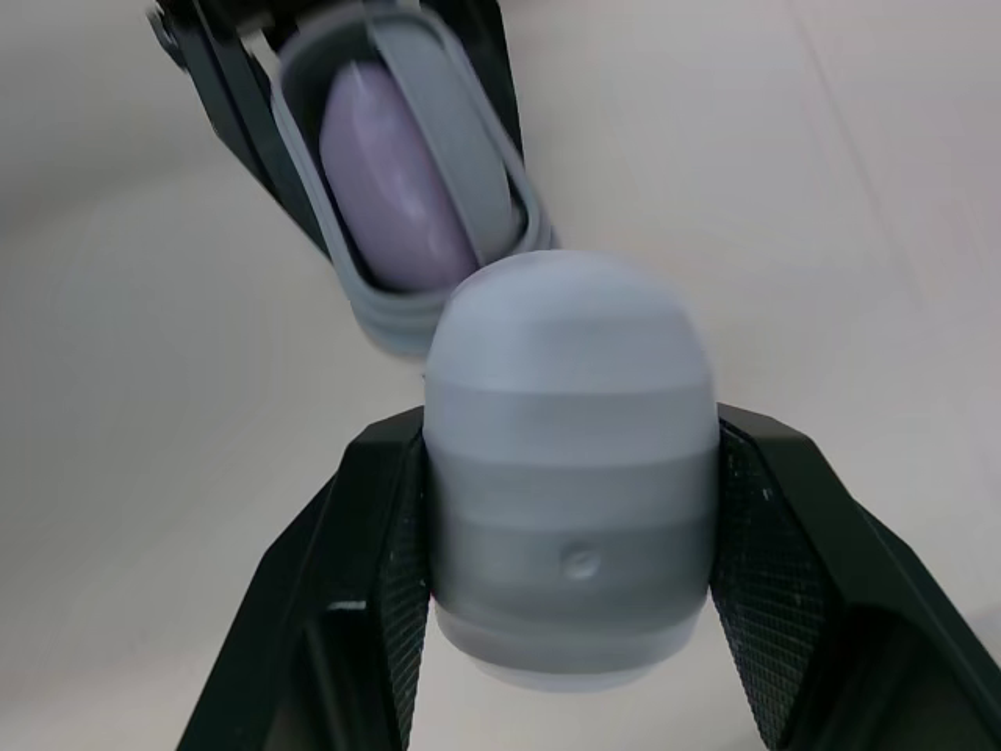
Q: The smooth lilac oval soap bar width?
A: Around 1.9 centimetres
Q: Estimate the physical length of the smooth lilac oval soap bar from the picture.
A: Around 4.1 centimetres
